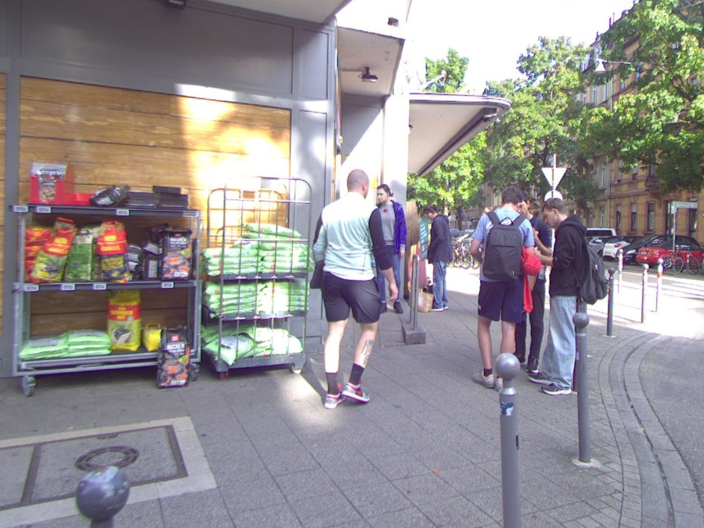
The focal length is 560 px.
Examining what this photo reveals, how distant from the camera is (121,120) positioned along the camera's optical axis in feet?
17.0

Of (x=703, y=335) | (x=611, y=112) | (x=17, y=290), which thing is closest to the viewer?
(x=17, y=290)

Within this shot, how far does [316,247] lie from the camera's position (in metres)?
4.49

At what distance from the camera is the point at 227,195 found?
474 cm

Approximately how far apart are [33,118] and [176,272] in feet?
5.80

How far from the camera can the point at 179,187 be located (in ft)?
16.6

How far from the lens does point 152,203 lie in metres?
4.96

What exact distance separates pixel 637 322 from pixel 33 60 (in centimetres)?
865

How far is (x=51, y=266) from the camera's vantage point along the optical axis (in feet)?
14.7

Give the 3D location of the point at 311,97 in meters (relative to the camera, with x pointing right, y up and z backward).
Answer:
(-0.42, 1.69, -5.85)

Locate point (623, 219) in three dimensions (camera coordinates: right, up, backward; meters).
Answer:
(21.37, 3.36, -42.80)

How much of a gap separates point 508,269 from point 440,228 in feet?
14.6

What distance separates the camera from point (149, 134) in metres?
5.31

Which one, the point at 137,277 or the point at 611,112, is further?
the point at 611,112

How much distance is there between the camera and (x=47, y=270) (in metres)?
4.45

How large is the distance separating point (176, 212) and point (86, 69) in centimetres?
151

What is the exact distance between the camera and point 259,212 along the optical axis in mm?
4990

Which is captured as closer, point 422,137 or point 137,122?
point 137,122

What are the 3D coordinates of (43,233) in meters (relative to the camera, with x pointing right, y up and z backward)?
(-2.40, 0.24, -4.55)

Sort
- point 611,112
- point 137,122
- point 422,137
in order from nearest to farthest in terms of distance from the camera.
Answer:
point 137,122 → point 422,137 → point 611,112

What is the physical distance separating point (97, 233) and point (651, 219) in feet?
137

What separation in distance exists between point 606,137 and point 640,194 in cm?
1709

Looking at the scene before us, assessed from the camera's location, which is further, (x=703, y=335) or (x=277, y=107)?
(x=703, y=335)
